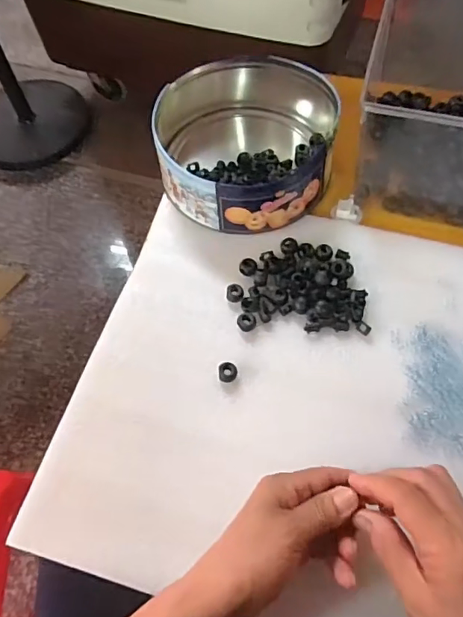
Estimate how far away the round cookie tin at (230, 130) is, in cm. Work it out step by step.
Endpoints: (150, 130), (337, 130)
Real span ≈ 19.7 cm
Apparent span = 337 - 150 = 187 px
Focal length ≈ 490 px
Depth = focal length · real span / apparent span = 490 · 19.7 / 187 = 51.6 cm
